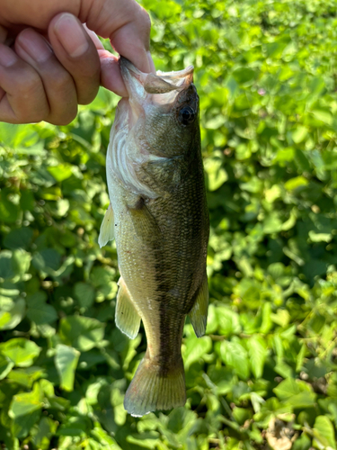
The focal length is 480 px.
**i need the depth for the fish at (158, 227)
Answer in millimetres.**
223 millimetres

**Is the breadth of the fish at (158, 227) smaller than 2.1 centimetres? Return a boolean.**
False

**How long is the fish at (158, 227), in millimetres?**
155 millimetres

